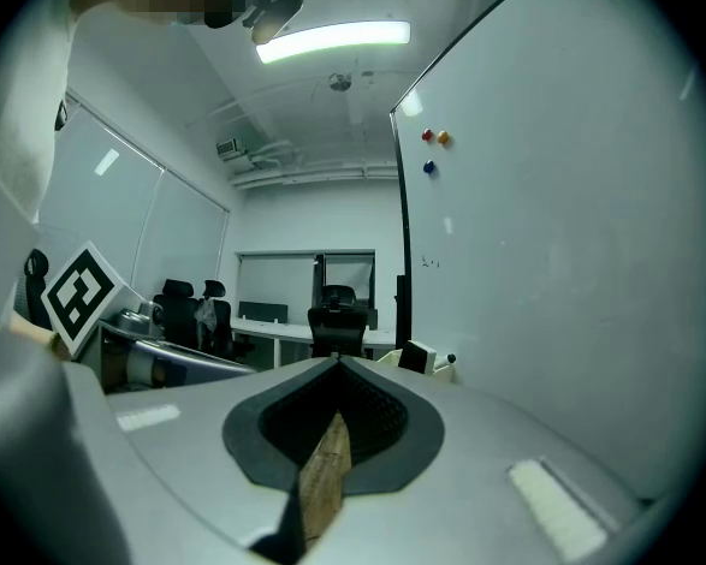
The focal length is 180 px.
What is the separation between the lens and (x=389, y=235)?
238.7 cm

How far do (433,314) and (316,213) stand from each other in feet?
8.172

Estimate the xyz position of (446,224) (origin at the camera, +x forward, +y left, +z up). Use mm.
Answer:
(323, -183, 111)

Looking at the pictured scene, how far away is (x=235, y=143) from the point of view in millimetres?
1832

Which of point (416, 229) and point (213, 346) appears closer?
point (416, 229)

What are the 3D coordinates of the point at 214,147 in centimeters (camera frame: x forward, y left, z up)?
(176.8, 194.4, 191.1)

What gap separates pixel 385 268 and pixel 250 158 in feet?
8.419

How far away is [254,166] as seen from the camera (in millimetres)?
2233

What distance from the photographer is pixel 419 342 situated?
0.374 m

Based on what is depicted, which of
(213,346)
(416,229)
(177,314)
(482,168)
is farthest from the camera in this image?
(213,346)

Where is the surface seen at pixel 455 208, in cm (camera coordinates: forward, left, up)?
(30.4, -19.4, 13.6)

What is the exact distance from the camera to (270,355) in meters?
2.128

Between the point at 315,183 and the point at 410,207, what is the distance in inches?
103.09

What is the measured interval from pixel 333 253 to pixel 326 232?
305mm

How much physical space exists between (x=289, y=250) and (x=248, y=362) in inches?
65.00

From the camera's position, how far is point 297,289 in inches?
97.61

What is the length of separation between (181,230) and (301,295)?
1.750 metres

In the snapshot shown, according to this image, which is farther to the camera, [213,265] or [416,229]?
[213,265]

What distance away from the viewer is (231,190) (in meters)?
2.286

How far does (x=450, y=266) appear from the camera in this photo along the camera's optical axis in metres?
0.317

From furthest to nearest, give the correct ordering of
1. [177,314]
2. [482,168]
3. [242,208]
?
[242,208]
[177,314]
[482,168]

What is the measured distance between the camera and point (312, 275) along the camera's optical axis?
249.3 cm

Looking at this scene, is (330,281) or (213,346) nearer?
(213,346)
